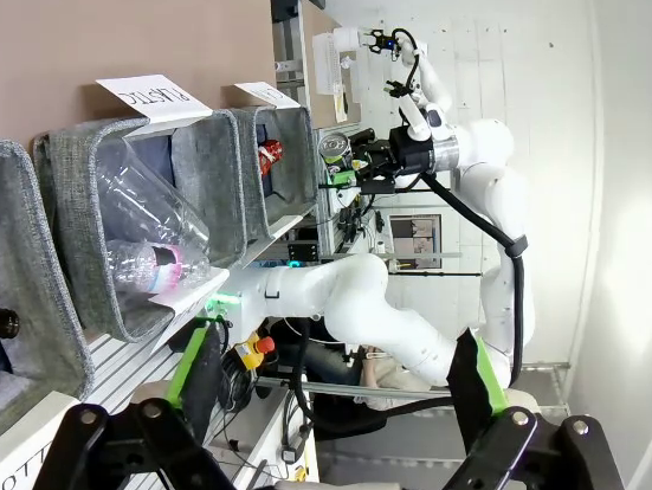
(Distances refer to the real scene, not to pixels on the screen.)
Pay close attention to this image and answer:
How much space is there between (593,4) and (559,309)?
8.187 feet

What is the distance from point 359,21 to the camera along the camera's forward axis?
311.5 cm

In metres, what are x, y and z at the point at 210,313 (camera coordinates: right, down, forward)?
(-0.260, 0.154, 0.935)

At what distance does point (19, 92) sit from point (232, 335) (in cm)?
74.1

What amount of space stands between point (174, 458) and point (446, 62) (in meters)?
3.400

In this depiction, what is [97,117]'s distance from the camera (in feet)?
1.464

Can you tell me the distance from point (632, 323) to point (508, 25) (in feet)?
7.557

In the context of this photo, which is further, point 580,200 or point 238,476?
point 580,200

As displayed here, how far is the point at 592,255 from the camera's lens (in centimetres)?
298.8

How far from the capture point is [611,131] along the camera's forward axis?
2.538m

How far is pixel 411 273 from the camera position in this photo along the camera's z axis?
314.8 cm

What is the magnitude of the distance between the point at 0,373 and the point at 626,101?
318.9 cm

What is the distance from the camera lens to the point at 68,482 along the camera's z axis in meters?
0.072

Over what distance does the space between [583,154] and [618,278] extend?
98.3 centimetres

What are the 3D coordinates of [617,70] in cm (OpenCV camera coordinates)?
(202.0, -118.1, 229.8)

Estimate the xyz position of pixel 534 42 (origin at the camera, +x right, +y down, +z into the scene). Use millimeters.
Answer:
(1592, -1517, 2729)

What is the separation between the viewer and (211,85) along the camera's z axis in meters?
0.695

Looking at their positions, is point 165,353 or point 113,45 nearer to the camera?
point 113,45

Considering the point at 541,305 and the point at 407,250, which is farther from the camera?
the point at 541,305

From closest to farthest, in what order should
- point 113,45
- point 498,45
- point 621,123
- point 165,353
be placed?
1. point 113,45
2. point 165,353
3. point 621,123
4. point 498,45

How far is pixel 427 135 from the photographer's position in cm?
71.0

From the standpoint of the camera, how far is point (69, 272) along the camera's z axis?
38.4 centimetres

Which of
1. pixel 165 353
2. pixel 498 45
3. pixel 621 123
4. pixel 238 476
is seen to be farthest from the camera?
pixel 498 45
